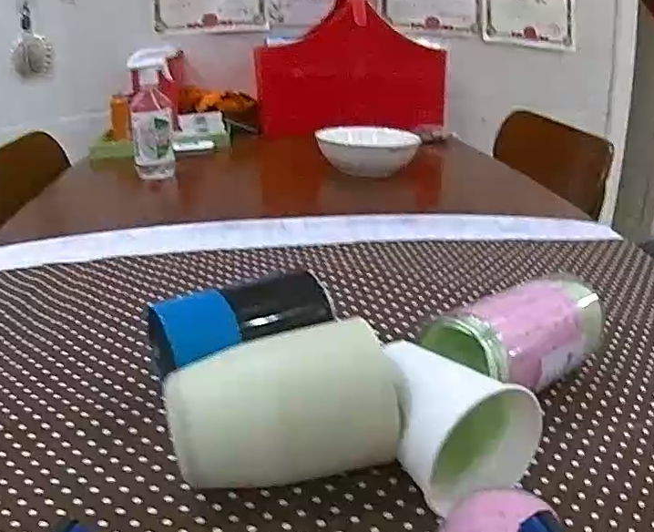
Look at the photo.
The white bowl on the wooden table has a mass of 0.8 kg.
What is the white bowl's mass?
The white bowl has a mass of 0.8 kg.

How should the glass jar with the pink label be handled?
Grip it gently around its sides

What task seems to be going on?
Picking up or sorting containers

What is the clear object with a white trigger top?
It is a spray bottle.

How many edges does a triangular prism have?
A triangular prism has nine edges.

Between the white bowl located at 369,149 and the red box located at 349,78, which is at greater depth?
red box

Tell me: the wooden table located at 290,188 or the pale green cup located at 285,406, which is nearer the camera?
pale green cup

